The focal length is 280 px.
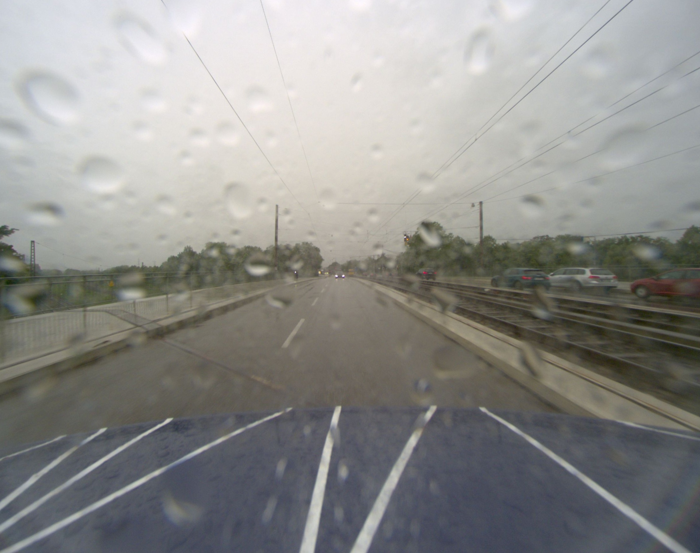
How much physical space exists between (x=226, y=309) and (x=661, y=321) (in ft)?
42.7

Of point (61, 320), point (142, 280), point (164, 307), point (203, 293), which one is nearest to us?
point (61, 320)

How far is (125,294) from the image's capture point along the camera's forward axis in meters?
11.5

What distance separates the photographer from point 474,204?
26842 millimetres

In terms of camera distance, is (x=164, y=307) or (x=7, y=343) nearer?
(x=7, y=343)

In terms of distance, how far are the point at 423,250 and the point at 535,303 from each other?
200 ft

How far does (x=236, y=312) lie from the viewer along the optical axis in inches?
420

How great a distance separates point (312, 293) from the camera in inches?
692

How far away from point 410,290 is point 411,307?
26.8 feet

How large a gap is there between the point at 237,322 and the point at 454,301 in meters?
8.40

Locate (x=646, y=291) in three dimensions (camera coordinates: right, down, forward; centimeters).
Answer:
(1363, 65, 1359)

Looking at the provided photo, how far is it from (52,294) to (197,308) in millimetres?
4133

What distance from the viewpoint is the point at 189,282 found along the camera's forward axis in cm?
1668

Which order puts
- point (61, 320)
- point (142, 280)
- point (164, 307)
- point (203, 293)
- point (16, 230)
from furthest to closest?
point (16, 230), point (203, 293), point (142, 280), point (164, 307), point (61, 320)

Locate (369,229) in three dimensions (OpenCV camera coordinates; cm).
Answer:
(281, -710, 4239)

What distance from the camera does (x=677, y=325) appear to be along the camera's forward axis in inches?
282

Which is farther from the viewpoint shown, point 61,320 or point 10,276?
point 10,276

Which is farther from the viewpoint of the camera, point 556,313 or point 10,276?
point 10,276

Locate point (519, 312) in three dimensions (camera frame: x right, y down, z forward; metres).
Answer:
(5.30, 1.11, 9.10)

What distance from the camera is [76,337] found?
20.4ft

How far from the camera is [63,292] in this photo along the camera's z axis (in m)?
8.87

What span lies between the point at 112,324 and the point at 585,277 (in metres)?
22.3

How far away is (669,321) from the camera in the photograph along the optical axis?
7357 millimetres
